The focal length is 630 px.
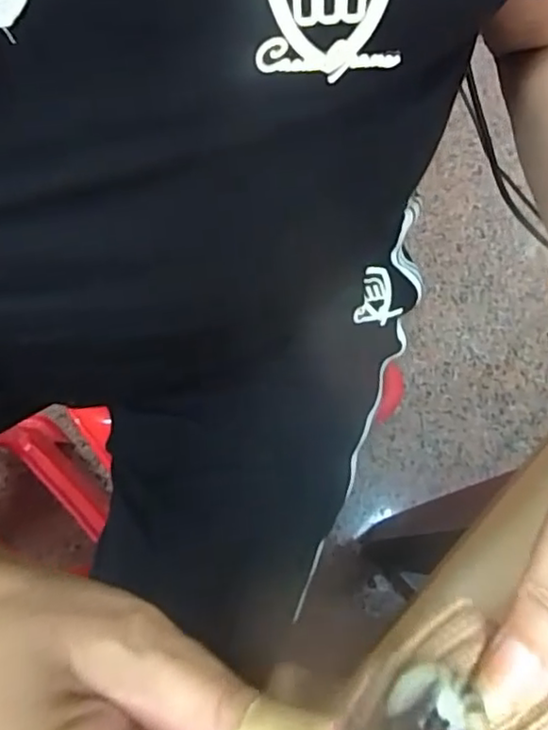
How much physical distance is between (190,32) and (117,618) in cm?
15.3

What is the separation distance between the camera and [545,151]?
0.274m

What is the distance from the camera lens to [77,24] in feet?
0.477

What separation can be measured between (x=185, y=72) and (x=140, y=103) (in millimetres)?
15

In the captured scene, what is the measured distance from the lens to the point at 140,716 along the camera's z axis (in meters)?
0.169

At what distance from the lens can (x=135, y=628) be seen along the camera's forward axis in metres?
0.177

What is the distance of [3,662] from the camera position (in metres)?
0.167

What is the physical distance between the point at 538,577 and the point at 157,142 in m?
0.155

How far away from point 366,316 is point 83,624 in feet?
0.814

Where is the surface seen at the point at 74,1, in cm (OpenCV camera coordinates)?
(-4.7, -8.6, 14.1)

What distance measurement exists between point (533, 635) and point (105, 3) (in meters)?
0.193

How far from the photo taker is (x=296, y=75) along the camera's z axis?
0.162m

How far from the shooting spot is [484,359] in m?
1.045

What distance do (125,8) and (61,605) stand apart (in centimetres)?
15.4

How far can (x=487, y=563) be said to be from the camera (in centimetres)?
28.6

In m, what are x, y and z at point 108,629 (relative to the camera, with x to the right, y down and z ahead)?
(-0.042, 0.066, 0.175)

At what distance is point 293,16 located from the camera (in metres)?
0.150

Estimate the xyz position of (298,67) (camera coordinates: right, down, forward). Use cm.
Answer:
(0.7, -8.0, 16.0)
